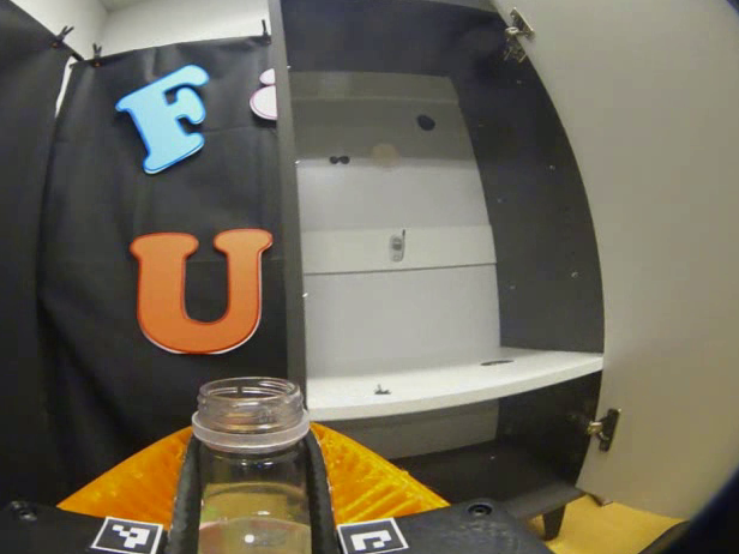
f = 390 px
what depth is the cabinet at pixel (446, 216) at
In mm, please.
The cabinet at pixel (446, 216) sits about 623 millimeters away.
Which object has the greater depth, the surface at (505, 359) or the surface at (414, 222)?
I'd go with the surface at (414, 222).
Is the separation between the surface at (352, 338) and the camera under 400 millimeters? (Y/N)
N
From the camera, how far is the surface at (241, 167)? In mm, please.
The surface at (241, 167) sits about 787 millimeters away.
Could you tell me how far apart the cabinet at pixel (446, 216) and the surface at (505, 359) really are? In mm, please.
~272 millimeters
